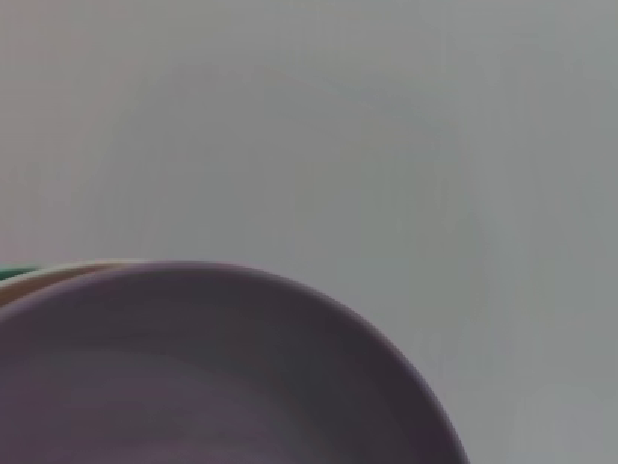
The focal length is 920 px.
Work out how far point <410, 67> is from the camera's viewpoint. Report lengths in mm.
~489 mm
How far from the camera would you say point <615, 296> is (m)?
~0.52 m
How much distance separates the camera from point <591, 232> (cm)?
~51 cm
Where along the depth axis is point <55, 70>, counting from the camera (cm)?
~44 cm
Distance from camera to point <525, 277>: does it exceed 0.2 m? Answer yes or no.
yes
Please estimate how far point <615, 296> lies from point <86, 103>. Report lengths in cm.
~30 cm
